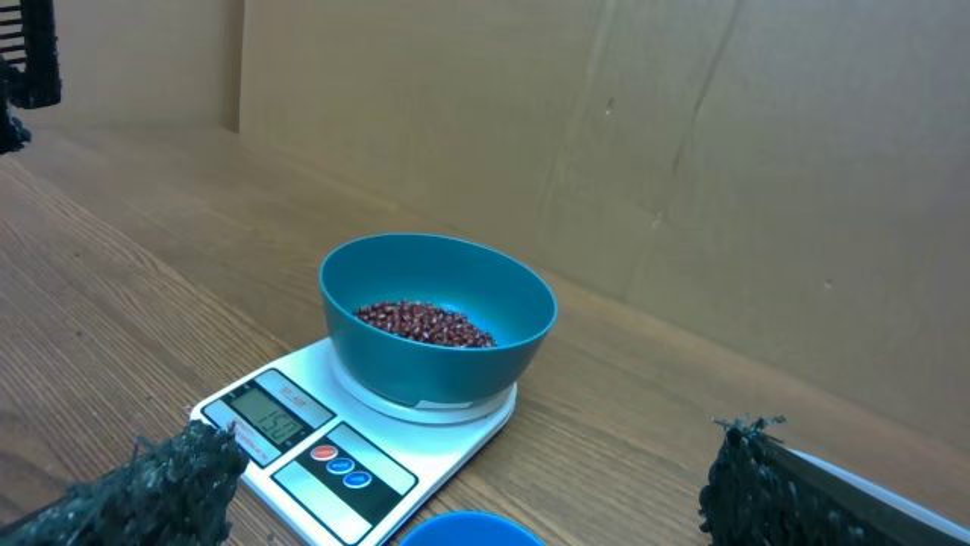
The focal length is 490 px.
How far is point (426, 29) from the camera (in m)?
0.699
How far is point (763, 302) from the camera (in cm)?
55.9
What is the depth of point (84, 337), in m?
0.371
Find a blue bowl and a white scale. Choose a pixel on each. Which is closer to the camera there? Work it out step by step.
Blue bowl: at (440, 270), depth ≈ 42.8 cm
White scale: at (355, 455), depth ≈ 30.0 cm
Compare the depths: 30.0 < 42.8
Closer: white scale
